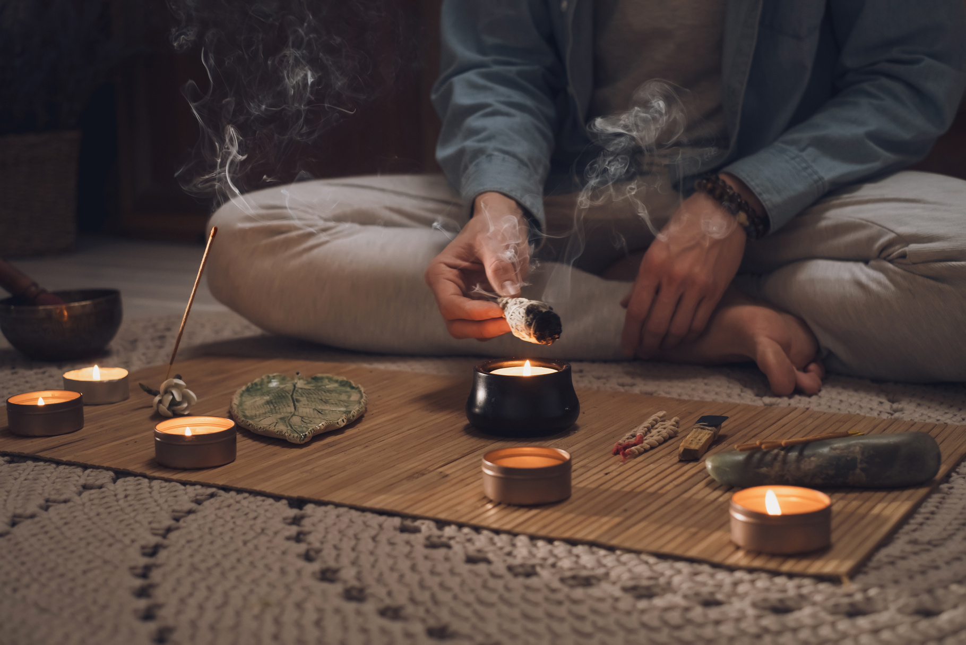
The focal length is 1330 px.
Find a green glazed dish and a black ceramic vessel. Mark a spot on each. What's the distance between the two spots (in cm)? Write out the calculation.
Green glazed dish: at (298, 405), depth ≈ 102.5 cm
Black ceramic vessel: at (523, 399), depth ≈ 96.3 cm
Gap across the image ≈ 17.2 cm
Depth gap = 102.5 - 96.3 = 6.2 cm
Total distance = sqrt(gap across the image^2 + depth gap^2) = sqrt(17.2^2 + 6.2^2) = 18.3 cm
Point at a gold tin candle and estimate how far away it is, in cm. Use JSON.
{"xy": [781, 519], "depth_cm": 77.3}
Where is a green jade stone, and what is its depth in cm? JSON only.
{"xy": [835, 463], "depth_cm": 85.9}
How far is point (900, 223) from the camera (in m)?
1.103
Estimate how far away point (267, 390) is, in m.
1.060
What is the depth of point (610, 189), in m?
1.255
